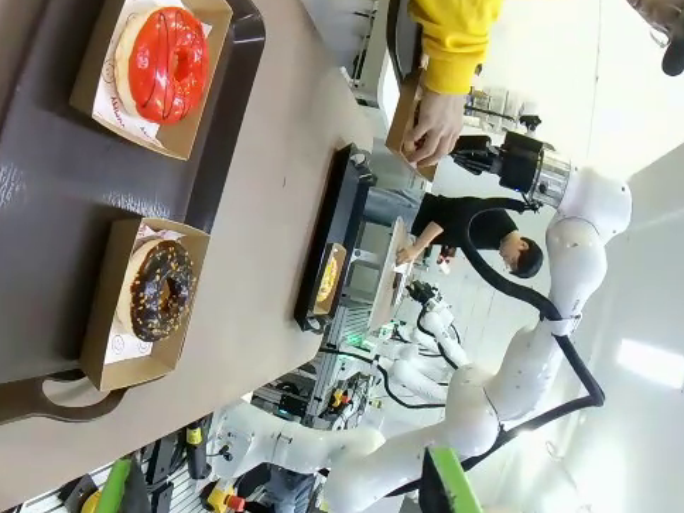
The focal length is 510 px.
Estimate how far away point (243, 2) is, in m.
0.443
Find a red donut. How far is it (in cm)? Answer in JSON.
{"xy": [161, 48], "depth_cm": 33.0}
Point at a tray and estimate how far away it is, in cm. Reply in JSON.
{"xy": [337, 207], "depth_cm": 96.1}
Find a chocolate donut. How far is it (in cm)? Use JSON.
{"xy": [164, 279], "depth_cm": 43.8}
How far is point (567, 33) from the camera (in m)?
3.789
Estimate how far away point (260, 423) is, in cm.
118.3
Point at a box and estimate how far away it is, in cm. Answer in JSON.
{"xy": [143, 369], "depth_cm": 46.9}
